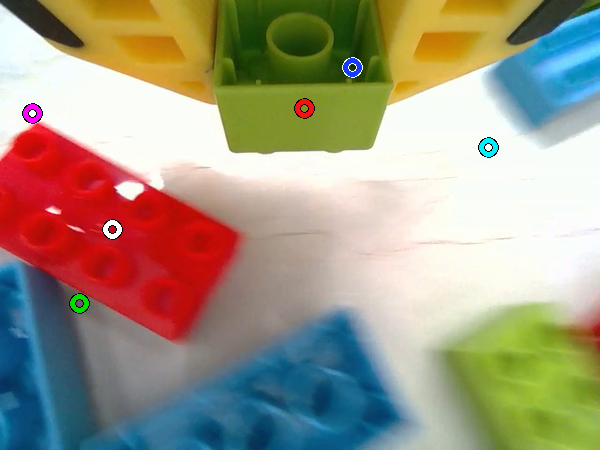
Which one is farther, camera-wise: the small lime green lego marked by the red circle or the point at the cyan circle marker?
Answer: The point at the cyan circle marker is more distant.
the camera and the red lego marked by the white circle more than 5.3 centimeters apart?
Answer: yes
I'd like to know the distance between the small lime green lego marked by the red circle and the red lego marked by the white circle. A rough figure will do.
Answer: Roughly 6 centimeters.
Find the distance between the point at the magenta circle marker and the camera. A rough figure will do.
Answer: It's about 12 centimeters away.
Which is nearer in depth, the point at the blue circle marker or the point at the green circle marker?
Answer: The point at the blue circle marker is closest.
